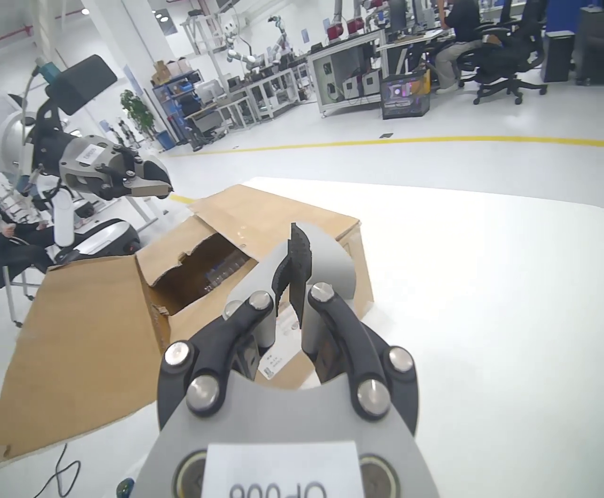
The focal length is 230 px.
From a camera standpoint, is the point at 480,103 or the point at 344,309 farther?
the point at 480,103

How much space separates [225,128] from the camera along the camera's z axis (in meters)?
5.12

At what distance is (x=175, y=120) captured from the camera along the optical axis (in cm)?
543.9

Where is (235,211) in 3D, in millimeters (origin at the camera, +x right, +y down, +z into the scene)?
(-88, -52, 359)

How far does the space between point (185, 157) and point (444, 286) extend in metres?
5.30

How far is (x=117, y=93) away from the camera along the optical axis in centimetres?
538.6

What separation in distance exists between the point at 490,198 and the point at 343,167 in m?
1.79

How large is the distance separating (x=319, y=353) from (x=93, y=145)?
36.1 centimetres

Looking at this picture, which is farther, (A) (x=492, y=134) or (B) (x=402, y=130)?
(B) (x=402, y=130)

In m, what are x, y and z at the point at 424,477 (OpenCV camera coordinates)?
(0.031, 0.054, 0.047)

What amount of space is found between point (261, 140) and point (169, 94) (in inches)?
135.05

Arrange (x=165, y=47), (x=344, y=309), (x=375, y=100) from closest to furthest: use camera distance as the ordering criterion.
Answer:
(x=344, y=309) < (x=375, y=100) < (x=165, y=47)

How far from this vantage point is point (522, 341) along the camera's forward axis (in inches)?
9.79

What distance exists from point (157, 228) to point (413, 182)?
240.0cm

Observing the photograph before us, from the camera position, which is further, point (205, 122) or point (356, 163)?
point (205, 122)

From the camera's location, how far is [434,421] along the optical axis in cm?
23.0

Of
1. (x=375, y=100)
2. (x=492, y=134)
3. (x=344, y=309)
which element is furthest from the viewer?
(x=375, y=100)

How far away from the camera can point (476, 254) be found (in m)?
0.35

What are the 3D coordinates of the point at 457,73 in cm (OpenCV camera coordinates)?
(212.7, -217.2, 262.3)

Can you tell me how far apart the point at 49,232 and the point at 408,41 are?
394.6cm

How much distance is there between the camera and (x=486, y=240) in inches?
14.25

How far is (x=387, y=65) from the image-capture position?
2584 millimetres

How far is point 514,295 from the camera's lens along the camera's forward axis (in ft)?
0.94
